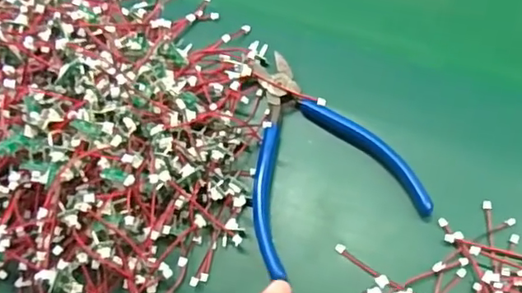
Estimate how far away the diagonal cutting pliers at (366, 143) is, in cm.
34.9
